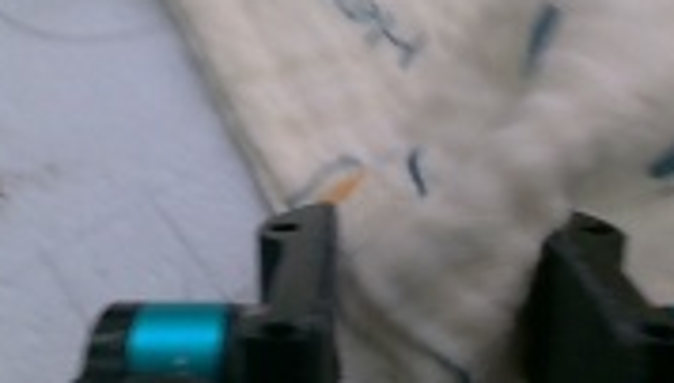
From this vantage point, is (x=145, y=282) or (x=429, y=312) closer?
(x=429, y=312)

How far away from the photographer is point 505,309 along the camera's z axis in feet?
0.33

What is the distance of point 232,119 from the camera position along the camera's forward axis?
0.15 meters

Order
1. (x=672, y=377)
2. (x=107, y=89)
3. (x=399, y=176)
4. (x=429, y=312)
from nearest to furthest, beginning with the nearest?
(x=672, y=377)
(x=429, y=312)
(x=399, y=176)
(x=107, y=89)

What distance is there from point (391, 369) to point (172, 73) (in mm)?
78

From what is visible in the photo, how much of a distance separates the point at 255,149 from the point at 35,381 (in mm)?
51

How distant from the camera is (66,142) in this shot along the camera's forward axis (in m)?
0.15

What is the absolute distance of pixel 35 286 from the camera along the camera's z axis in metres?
0.13

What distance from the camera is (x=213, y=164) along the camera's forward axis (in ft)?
0.48

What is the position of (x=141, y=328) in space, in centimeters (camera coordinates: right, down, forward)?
(-1.9, 1.4, 8.1)

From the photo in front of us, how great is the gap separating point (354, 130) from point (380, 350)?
1.81 inches

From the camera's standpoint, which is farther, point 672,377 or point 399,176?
point 399,176

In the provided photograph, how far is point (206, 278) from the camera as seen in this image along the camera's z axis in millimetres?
135

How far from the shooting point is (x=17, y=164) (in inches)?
5.74

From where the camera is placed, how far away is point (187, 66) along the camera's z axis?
15.9 centimetres

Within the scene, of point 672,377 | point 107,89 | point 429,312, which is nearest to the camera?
point 672,377

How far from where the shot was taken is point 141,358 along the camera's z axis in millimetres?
80

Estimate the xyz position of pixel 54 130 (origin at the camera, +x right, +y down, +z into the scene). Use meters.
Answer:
(-0.051, -0.011, 0.150)

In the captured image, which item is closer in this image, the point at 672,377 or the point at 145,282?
the point at 672,377

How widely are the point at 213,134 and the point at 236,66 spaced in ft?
0.04

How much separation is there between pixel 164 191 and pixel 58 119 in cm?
2.6

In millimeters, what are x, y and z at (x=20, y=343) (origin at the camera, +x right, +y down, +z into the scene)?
(-49, 24, 127)
